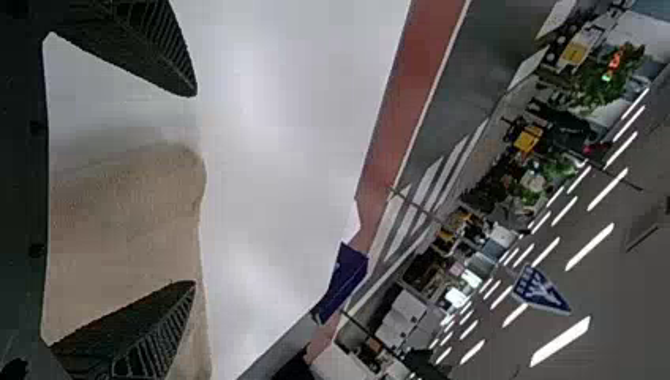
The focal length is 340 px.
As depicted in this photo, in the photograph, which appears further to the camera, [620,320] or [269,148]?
[620,320]

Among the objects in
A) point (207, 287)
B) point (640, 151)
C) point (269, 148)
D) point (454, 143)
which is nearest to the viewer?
point (269, 148)

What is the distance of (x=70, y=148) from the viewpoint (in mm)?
231

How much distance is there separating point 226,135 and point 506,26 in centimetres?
445.4

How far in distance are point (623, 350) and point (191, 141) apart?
15.379ft

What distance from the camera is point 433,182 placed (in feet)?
17.97

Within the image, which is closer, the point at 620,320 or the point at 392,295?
the point at 620,320

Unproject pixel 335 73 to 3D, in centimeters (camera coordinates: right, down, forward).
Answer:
(0.1, -14.0, 41.9)

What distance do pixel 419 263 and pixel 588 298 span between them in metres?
4.38

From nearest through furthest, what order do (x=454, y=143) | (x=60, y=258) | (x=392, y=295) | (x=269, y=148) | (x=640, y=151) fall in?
(x=60, y=258) < (x=269, y=148) < (x=454, y=143) < (x=640, y=151) < (x=392, y=295)

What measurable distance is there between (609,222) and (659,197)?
3.818 feet

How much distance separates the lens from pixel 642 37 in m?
9.48

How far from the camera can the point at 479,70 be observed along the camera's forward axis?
4009 mm

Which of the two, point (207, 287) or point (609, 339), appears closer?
point (207, 287)

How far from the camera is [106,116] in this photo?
0.24 meters

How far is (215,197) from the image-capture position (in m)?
0.38

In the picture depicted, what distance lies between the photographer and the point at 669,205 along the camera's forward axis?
14.365 feet

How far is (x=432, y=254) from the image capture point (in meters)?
8.92

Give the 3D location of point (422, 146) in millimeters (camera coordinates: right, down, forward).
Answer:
(1021, -490, 3998)

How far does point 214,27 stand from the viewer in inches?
10.32

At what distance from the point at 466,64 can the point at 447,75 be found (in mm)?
414

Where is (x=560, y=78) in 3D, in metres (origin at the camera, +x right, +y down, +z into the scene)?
(4.573, -2.237, 6.891)

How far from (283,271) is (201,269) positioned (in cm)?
25.2
